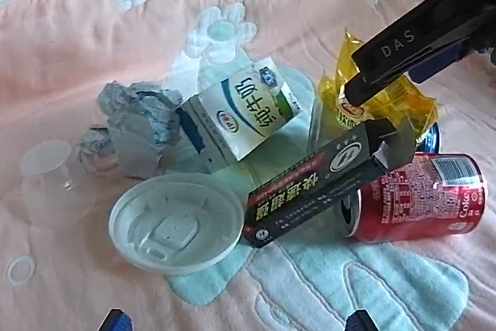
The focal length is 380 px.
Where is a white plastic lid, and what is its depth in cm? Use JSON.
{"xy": [173, 226], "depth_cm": 27.7}
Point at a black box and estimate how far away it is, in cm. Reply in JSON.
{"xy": [315, 186], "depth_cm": 22.9}
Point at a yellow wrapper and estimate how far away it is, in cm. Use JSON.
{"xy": [405, 103], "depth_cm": 25.4}
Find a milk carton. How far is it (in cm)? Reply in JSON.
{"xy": [242, 113], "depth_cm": 30.6}
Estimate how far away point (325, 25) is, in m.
0.50
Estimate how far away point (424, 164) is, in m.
0.24
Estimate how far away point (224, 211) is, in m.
0.28
